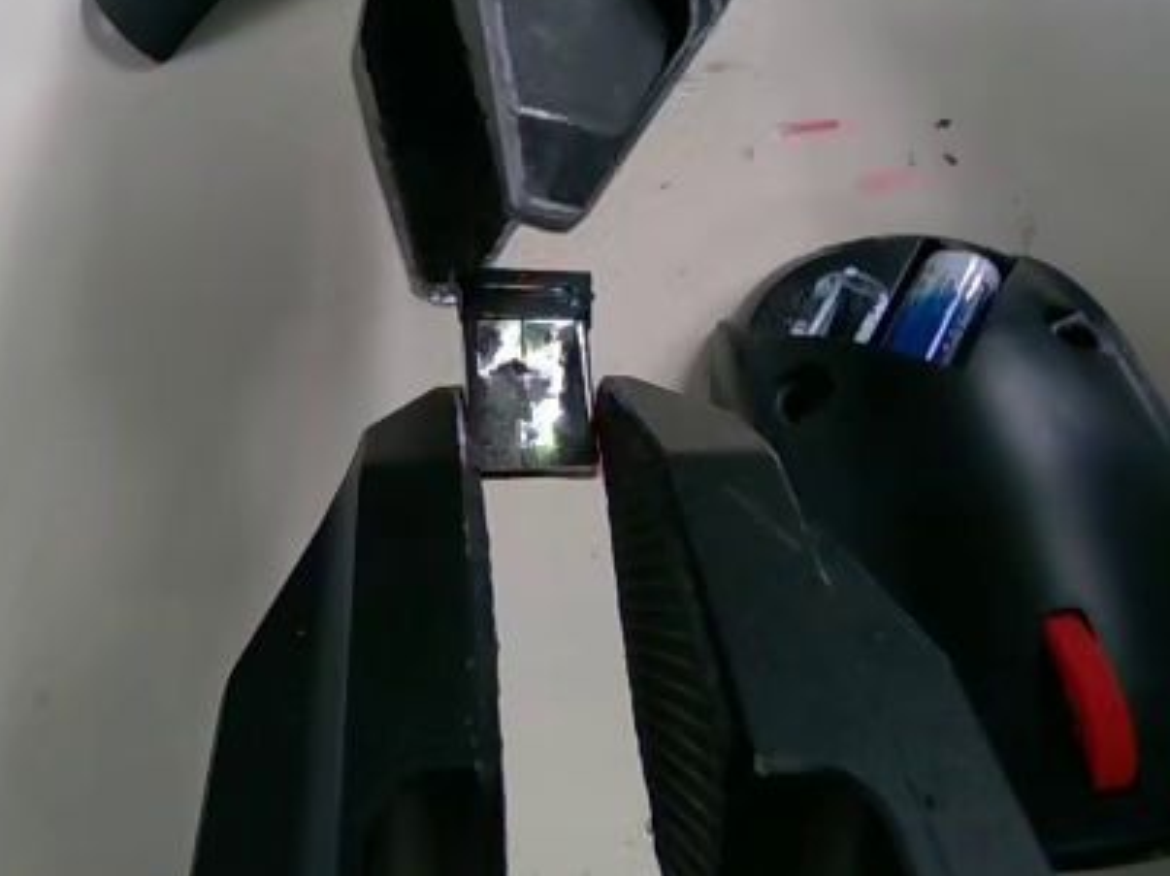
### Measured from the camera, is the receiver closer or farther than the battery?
Closer.

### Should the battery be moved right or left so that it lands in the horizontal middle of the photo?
Left.

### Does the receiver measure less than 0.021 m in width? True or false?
True.

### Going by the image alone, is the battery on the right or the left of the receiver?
Right.

